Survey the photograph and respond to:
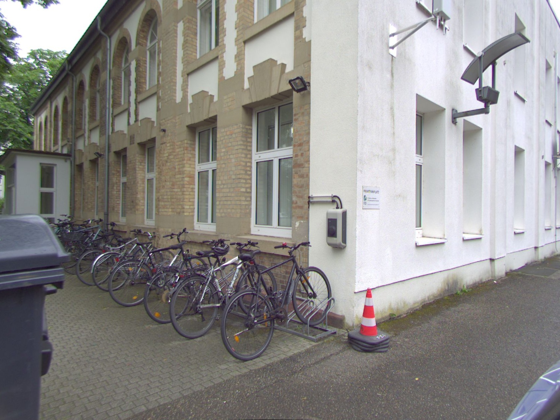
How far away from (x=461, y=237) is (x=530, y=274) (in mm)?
3523

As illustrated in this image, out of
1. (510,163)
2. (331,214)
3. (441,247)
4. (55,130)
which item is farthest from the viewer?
(55,130)

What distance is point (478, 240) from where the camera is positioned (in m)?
7.42

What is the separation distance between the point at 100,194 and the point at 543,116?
14.8 m

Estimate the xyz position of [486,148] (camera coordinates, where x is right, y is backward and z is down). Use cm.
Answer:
(452, -773, -129)

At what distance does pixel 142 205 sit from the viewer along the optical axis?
396 inches

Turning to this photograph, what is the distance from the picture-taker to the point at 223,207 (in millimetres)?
6686

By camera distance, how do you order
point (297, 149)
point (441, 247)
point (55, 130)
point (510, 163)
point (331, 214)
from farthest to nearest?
point (55, 130) → point (510, 163) → point (441, 247) → point (297, 149) → point (331, 214)

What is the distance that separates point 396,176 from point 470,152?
3887 millimetres

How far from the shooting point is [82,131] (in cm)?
1413

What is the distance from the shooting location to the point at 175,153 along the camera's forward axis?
814cm

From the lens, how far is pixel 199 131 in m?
7.99

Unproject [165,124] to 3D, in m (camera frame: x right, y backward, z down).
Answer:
(-2.78, -8.32, -1.99)

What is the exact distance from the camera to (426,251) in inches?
225

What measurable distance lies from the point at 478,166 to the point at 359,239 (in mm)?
4892

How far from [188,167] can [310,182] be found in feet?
12.7

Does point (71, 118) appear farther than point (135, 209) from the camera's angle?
Yes

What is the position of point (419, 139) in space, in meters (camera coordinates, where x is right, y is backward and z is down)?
(2.64, -6.68, -1.30)

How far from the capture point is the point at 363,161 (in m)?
4.46

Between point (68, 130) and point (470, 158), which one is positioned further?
point (68, 130)

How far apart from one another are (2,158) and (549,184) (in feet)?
76.1

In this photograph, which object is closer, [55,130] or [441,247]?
[441,247]

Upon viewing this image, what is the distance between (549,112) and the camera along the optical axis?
13.0m
